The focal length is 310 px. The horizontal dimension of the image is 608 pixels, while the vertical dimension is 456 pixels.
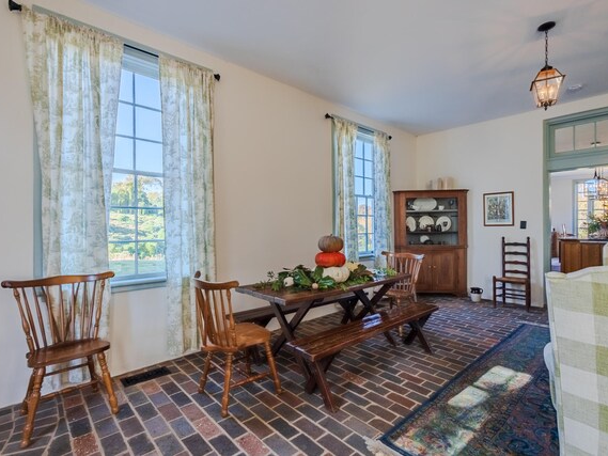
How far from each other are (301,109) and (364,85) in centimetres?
85

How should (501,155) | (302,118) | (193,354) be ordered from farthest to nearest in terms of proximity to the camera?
(501,155)
(302,118)
(193,354)

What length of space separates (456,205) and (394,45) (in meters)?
3.35

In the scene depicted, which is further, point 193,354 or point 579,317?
point 193,354

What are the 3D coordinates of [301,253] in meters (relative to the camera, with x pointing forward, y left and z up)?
(4.04, 0.02, -0.33)

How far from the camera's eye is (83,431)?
1.91 meters

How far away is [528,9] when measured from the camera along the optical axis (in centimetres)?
241

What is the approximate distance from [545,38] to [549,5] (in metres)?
0.53

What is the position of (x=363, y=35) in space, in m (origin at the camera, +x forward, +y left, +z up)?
(2.82, -0.56, 1.78)

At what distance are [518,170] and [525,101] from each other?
1.06 m

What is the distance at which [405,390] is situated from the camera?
228cm

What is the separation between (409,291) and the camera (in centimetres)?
374

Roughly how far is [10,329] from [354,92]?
13.5 feet

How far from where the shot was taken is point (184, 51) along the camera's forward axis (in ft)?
9.96

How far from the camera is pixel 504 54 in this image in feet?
10.1

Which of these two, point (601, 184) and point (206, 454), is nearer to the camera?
point (206, 454)

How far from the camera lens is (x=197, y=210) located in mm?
2955

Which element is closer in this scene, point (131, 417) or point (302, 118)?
point (131, 417)

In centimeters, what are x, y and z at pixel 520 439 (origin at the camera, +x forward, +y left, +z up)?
(170, -124, -120)

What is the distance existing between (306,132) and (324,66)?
35.3 inches

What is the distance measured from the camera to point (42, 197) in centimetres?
229

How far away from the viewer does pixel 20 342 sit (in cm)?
225

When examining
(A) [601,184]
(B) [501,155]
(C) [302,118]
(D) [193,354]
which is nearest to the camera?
(D) [193,354]
